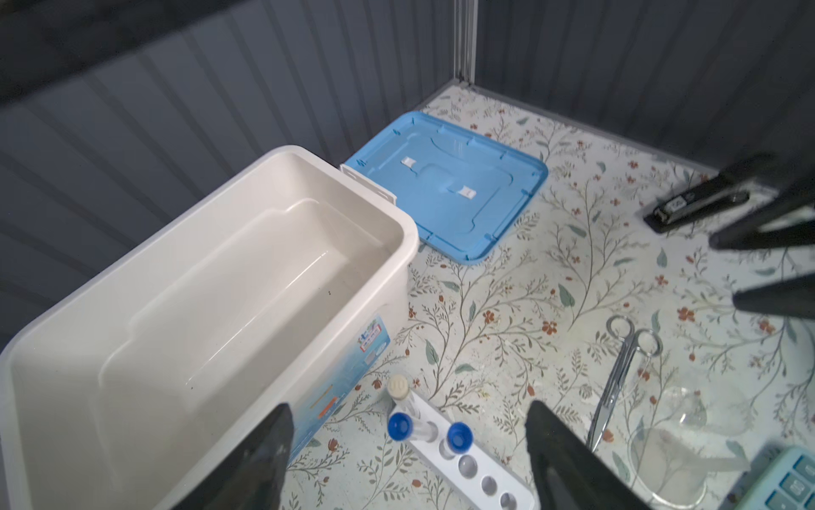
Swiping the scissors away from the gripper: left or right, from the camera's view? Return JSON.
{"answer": "right"}
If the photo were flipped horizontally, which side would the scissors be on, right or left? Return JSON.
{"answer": "left"}
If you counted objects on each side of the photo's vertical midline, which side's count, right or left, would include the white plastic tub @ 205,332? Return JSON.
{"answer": "left"}
